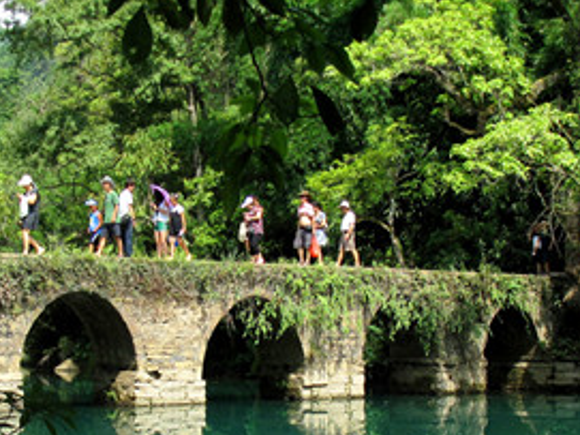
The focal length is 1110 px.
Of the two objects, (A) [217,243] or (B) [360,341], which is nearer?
(B) [360,341]

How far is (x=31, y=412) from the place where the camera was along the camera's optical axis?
121 inches

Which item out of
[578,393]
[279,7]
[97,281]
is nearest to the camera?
[279,7]

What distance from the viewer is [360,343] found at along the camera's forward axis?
776 inches

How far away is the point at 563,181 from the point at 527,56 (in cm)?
413

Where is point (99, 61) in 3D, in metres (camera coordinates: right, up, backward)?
(-4.75, 3.86, -27.79)

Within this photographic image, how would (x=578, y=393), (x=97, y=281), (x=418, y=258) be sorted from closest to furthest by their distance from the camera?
(x=97, y=281), (x=578, y=393), (x=418, y=258)

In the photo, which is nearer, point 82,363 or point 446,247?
point 446,247

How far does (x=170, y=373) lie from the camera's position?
693 inches

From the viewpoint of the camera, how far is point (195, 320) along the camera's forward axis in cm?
1786

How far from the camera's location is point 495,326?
23.7 metres

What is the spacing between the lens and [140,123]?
28179 millimetres

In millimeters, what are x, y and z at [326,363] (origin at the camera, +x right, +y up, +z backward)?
(638, -2559, -19325)

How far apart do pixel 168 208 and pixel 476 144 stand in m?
5.66

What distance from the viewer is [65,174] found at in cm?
2807

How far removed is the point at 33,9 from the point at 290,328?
12633mm

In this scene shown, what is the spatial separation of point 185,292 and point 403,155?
7.56 metres

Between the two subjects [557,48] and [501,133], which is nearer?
[501,133]

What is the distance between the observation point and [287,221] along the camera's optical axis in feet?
86.3

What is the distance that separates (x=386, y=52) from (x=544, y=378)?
23.9 feet

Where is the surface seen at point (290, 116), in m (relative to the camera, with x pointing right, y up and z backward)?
(0.00, 0.27, -3.01)

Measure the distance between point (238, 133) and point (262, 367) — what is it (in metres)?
17.6

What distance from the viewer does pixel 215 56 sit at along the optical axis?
91.1ft
